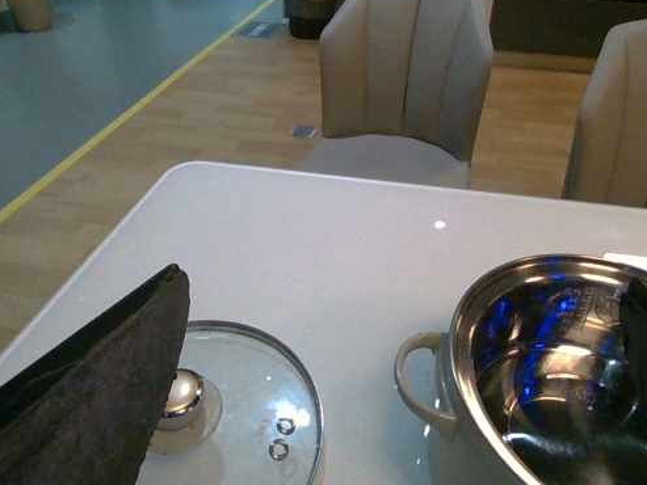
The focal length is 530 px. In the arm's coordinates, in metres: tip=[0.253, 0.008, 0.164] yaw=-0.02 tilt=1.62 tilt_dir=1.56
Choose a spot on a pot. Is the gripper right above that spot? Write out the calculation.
Pot: pixel (554, 380)
Spot straight below the gripper: below the picture
Gap right in the picture ~ 0.170 m
Gap up in the picture ~ 0.235 m
Picture right, in the arm's axes = (cos(yaw), sin(yaw)) = (cos(-0.02), sin(-0.02)) = (1.000, -0.020)
Picture up, in the arm's axes = (-sin(yaw), cos(yaw)) = (0.020, 1.000)
Move = gap right * picture right + gap up * picture up = 0.170 * (1.000, -0.020) + 0.235 * (0.020, 1.000) = (0.175, 0.232) m
Goal = tip + move = (0.253, 0.008) + (0.175, 0.232) = (0.428, 0.240) m
Length of the move = sqrt(0.175**2 + 0.232**2) = 0.291 m
Lined up (within 0.02 m)? 0.291 >= 0.02, so no
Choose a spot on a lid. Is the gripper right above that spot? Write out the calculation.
Lid: pixel (230, 408)
Spot straight below the gripper: below the picture
Gap right in the picture ~ -0.109 m
Gap up in the picture ~ 0.237 m
Picture right, in the arm's axes = (cos(yaw), sin(yaw)) = (cos(-0.02), sin(-0.02)) = (1.000, -0.020)
Picture up, in the arm's axes = (-sin(yaw), cos(yaw)) = (0.020, 1.000)
Move = gap right * picture right + gap up * picture up = -0.109 * (1.000, -0.020) + 0.237 * (0.020, 1.000) = (-0.104, 0.239) m
Goal = tip + move = (0.253, 0.008) + (-0.104, 0.239) = (0.149, 0.247) m
Length of the move = sqrt((-0.104)**2 + 0.239**2) = 0.261 m
Lined up (within 0.02 m)? 0.261 >= 0.02, so no
